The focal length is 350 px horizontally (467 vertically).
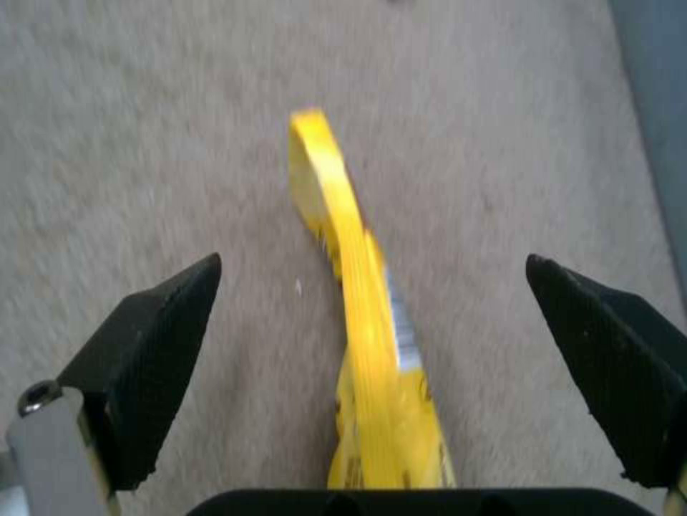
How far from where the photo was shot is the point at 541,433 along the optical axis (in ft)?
0.690

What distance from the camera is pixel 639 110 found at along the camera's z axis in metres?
0.461

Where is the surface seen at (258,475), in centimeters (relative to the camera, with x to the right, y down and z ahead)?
(-3.4, 6.6, 14.0)

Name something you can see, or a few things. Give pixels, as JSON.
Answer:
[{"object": "yellow snack wrapper", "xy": [357, 300]}]

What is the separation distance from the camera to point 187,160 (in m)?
0.178

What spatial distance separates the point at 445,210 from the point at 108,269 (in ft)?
0.659

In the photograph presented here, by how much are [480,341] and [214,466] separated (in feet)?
0.523

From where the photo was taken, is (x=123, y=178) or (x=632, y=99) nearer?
(x=123, y=178)

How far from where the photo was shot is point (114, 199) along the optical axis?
0.512 feet

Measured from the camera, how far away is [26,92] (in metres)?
0.157

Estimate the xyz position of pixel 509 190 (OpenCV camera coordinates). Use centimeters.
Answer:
(13.9, -4.3, 29.2)

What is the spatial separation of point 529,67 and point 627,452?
407 mm

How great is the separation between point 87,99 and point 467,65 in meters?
0.311

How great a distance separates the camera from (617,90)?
0.498 metres

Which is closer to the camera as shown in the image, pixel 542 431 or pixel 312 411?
pixel 312 411

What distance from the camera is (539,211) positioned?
0.300 meters

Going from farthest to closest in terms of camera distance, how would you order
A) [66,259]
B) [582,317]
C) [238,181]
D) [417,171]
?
[417,171], [238,181], [66,259], [582,317]

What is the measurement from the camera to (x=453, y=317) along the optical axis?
0.703 feet
